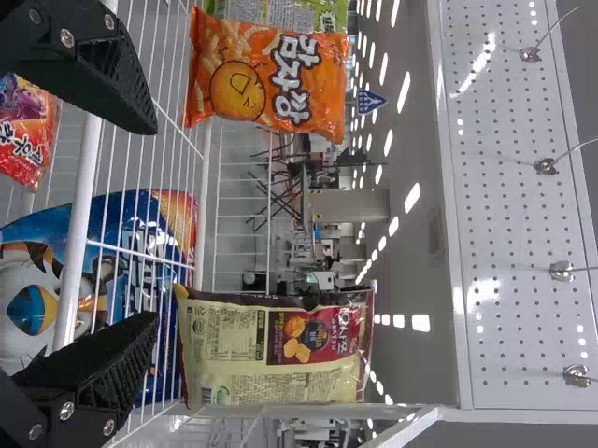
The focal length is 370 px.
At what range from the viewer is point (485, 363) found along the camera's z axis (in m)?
0.465

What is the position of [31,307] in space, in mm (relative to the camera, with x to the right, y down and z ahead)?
(-309, 98, 414)

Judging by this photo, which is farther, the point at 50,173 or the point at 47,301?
the point at 50,173

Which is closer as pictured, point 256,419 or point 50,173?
point 256,419

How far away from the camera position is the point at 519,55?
54.4 centimetres

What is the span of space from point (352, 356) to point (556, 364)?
259 millimetres

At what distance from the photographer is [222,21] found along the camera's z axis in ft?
1.611

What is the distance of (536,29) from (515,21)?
34 millimetres

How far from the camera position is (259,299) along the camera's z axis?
0.439 meters

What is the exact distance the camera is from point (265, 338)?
41.8 cm

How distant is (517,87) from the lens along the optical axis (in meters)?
0.534

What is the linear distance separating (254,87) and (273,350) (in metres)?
0.338

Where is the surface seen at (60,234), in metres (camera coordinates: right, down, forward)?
(-0.291, 0.016, 0.437)

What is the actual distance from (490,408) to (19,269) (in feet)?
1.913

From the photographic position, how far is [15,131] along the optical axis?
1.549ft

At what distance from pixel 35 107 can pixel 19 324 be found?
11.44 inches

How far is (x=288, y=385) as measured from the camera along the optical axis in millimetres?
429

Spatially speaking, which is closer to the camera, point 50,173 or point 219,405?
point 219,405

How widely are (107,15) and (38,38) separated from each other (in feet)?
0.104

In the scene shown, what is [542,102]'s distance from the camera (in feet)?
1.733

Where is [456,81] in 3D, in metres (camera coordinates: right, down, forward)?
(0.226, -0.208, 0.540)
